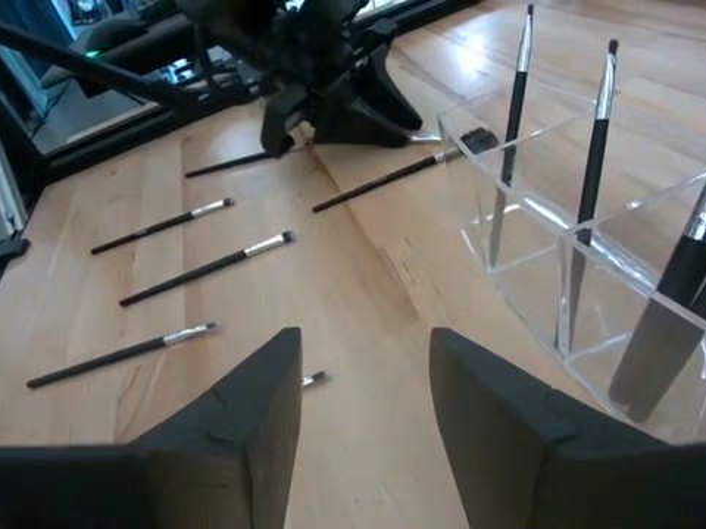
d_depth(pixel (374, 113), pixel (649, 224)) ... 13.3 cm
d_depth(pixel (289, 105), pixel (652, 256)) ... 11.9 cm
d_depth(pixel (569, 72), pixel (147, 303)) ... 8.5 cm
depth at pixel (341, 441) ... 22.5 cm
